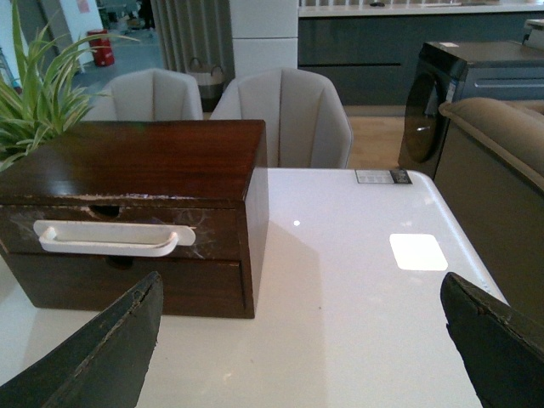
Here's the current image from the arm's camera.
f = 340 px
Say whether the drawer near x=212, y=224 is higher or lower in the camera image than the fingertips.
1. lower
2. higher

2.

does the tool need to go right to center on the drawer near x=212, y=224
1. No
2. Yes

1.

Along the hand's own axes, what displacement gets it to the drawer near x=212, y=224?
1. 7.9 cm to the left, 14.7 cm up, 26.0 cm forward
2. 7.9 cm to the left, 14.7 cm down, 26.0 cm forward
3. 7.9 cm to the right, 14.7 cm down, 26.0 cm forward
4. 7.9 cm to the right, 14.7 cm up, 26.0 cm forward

2.

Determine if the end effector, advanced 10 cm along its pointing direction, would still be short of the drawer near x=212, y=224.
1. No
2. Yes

2.

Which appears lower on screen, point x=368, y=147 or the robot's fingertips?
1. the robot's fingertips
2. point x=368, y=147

1.

